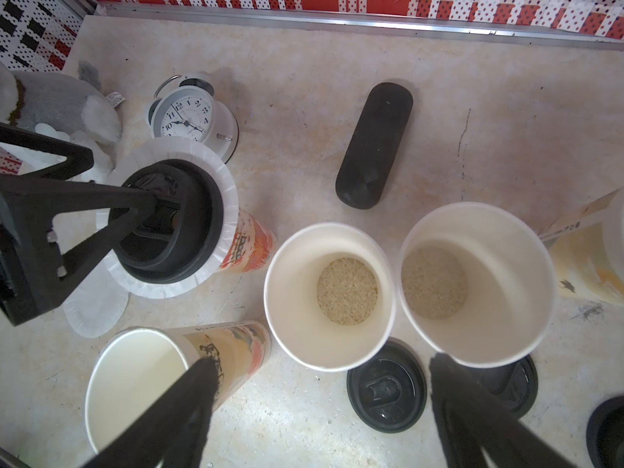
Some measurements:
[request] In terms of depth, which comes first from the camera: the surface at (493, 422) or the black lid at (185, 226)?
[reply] The surface at (493, 422) is nearer.
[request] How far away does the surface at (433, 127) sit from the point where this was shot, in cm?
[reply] The surface at (433, 127) sits about 34.9 cm away.
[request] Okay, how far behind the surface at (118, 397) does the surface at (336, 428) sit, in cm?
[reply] The surface at (336, 428) sits 9.9 cm further back.
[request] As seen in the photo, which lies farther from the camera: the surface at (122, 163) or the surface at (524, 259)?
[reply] It's the surface at (122, 163).
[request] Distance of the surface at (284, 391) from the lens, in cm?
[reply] 33.4 cm or so.
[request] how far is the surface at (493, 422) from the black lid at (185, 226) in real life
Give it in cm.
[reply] ~18.4 cm
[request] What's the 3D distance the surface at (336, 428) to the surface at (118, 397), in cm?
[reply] Just about 22.8 cm.
